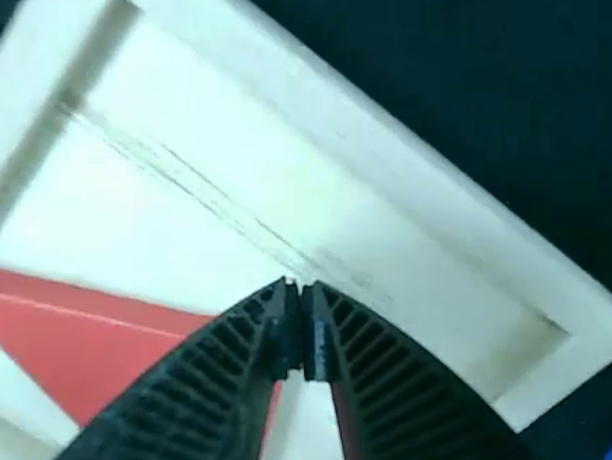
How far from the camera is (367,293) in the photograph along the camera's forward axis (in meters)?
0.134

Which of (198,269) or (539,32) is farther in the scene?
(198,269)

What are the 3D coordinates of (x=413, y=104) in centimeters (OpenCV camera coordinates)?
(2.0, -2.3, 11.7)

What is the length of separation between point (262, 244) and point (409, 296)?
0.108 feet

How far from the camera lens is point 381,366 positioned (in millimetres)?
103

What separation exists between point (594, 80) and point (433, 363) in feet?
0.192

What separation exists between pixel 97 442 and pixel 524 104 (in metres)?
0.090

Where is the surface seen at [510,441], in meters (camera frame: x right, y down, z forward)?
(0.029, 0.029, 0.088)

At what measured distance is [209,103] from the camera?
0.121 metres

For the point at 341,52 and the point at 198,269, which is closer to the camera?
the point at 341,52

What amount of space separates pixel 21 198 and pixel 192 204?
0.034m

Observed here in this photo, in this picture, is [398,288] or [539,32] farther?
[398,288]

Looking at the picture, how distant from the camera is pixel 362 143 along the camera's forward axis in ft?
0.382

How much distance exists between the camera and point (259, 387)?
109 millimetres

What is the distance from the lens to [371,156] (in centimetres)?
11.7

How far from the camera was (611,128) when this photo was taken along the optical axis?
0.379ft

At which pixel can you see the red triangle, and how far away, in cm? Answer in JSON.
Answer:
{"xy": [72, 326], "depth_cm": 13.8}

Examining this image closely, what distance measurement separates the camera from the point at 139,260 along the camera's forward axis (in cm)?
13.7
